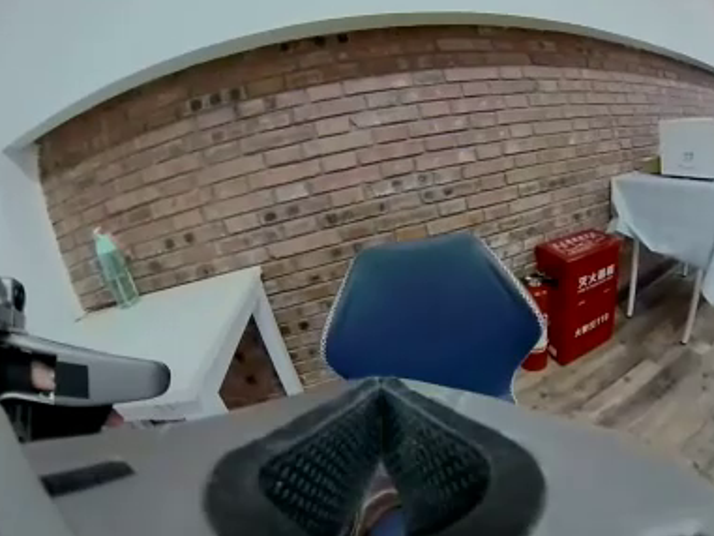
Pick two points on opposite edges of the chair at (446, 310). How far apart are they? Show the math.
Actual size: about 43.4 cm
Opposite edges: (336, 298), (544, 322)
Apparent size = sqrt((544 - 336)^2 + (322 - 298)^2) = 209 px
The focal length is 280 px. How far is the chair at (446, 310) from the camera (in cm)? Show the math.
Depth = focal length * actual size / apparent size = 280 * 43.4 / 209 = 58.1 cm
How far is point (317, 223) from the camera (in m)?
0.923
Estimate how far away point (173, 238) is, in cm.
82.9
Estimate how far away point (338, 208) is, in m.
0.927
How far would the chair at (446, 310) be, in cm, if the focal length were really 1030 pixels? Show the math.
Depth = focal length * actual size / apparent size = 1030 * 43.4 / 209 = 213.9 cm
